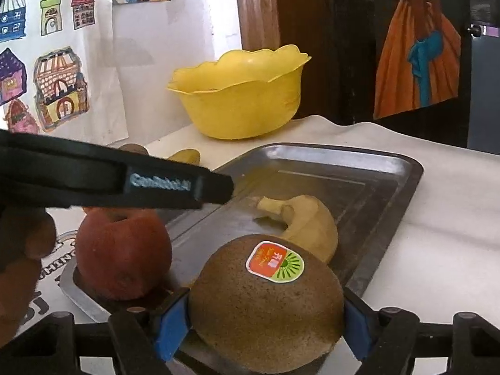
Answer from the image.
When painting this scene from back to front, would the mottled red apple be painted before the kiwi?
yes
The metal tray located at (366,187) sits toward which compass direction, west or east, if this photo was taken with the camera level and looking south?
west
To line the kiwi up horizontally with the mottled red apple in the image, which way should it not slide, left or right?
right
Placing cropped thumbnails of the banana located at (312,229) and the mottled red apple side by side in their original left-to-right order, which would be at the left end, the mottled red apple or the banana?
the mottled red apple
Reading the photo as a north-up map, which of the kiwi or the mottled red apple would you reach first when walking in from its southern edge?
the kiwi
